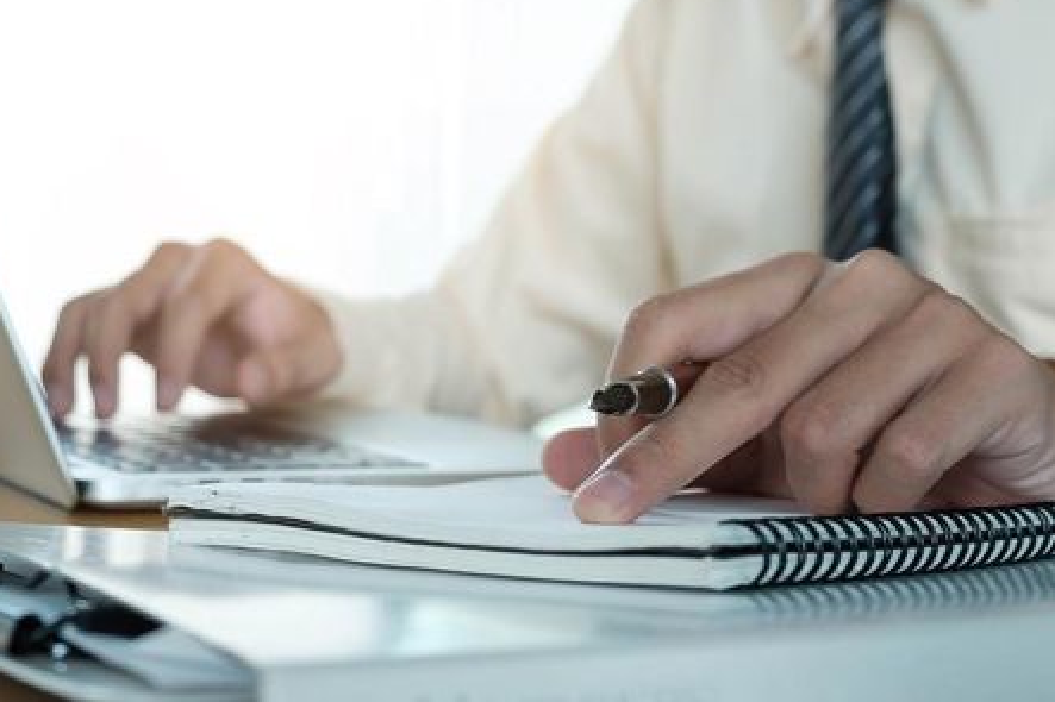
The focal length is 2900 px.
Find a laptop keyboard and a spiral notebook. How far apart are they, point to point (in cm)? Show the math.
Laptop keyboard: at (213, 448), depth ≈ 91.4 cm
Spiral notebook: at (632, 548), depth ≈ 60.2 cm
Offset in the image plane ≈ 10.0 cm
Depth offset = 91.4 - 60.2 = 31.2 cm
Straight-line distance = √(offset in the image plane² + depth offset²) = √(10.0² + 31.2²) = 32.8 cm
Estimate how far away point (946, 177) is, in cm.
106.4
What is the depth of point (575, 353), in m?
1.255
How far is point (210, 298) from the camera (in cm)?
105.8
